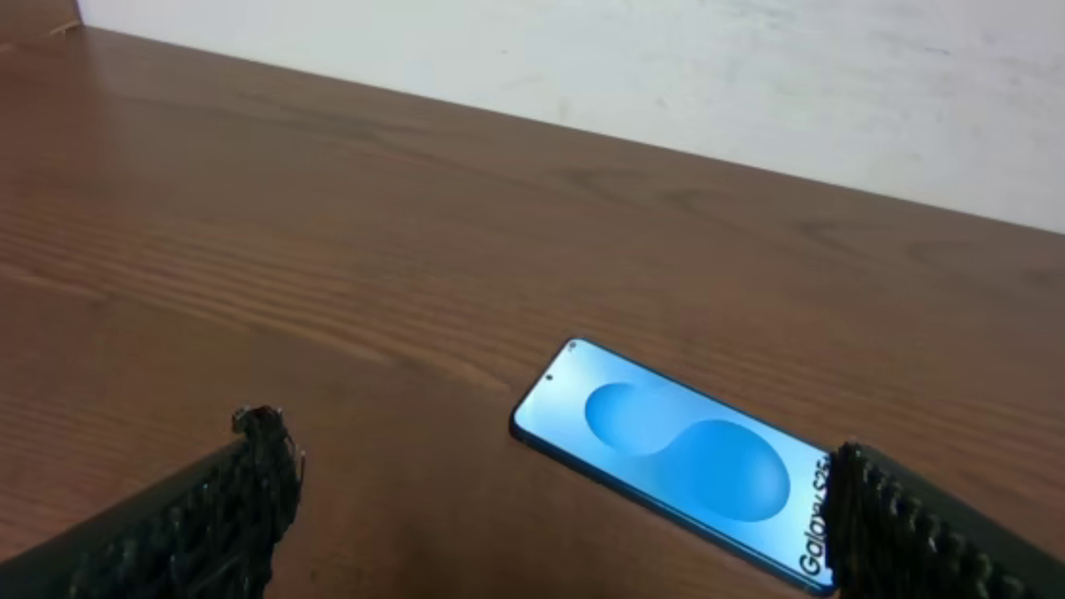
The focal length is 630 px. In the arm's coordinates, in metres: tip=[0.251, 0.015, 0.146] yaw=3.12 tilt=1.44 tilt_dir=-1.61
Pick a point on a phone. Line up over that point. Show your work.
Phone: pixel (703, 463)
Spot straight below the gripper: below the picture
Error right in the picture ≈ 0.094 m
Error up in the picture ≈ 0.130 m
Picture right, in the arm's axes = (cos(yaw), sin(yaw)) = (cos(3.12), sin(3.12)) = (-1.000, 0.022)
Picture up, in the arm's axes = (-sin(yaw), cos(yaw)) = (-0.022, -1.000)
Move = error right * picture right + error up * picture up = 0.094 * (-1.000, 0.022) + 0.130 * (-0.022, -1.000) = (-0.097, -0.128) m
New position = tip + move = (0.251, 0.015) + (-0.097, -0.128) = (0.154, -0.113) m
Distance to move = sqrt((-0.097)^2 + (-0.128)^2) = 0.161 m
Lined up already (within 0.02 m)? 0.161 >= 0.02, so no
